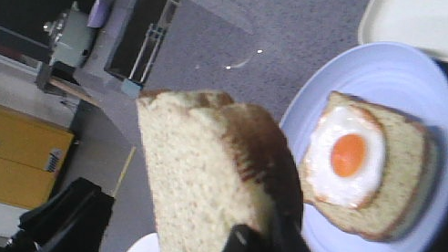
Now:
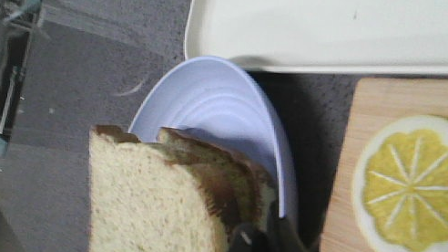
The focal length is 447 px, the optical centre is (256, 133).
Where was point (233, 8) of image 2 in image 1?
[409, 9]
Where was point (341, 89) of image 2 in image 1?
out of view
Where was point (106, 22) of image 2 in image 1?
[265, 2]
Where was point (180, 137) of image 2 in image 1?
[351, 100]
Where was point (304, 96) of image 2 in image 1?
out of view
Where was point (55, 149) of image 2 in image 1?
hidden
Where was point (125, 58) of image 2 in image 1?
[284, 35]
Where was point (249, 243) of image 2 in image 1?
on the gripper
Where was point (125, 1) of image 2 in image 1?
out of view
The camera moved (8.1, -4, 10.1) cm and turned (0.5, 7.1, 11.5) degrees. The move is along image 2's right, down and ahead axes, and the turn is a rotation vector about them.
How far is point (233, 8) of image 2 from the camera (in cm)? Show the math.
In image 1: (409, 9)
Lens distortion: small
With the camera's turn undone = (409, 9) rotated by (-0.5, -7.1, -11.5) degrees = (323, -5)
Disparity in x = 323 - 233 = 90 px
Pixels from centre = 323 - 256 = 67 px
Depth = (focal length × move right - pixels from centre × move ahead) / disparity = (447 × 8.1 - 67 × 10.1) / 90 = (3620.7 - 676.7) / 90 = 2944 / 90 = 32.7 cm
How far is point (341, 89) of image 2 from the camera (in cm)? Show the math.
In image 1: out of view, so can't triangulate
Depth ≈ 23.5 cm
